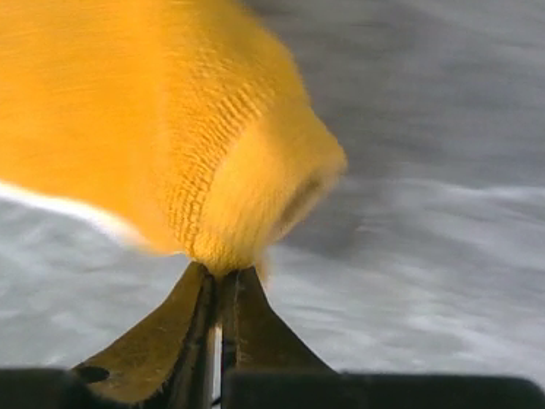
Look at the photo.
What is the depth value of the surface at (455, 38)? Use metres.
0.142
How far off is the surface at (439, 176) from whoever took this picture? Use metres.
0.172
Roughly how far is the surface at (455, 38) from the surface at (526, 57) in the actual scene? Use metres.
0.018
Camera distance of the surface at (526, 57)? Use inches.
5.5
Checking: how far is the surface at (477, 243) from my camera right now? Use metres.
0.186
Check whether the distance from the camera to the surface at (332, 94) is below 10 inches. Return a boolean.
true
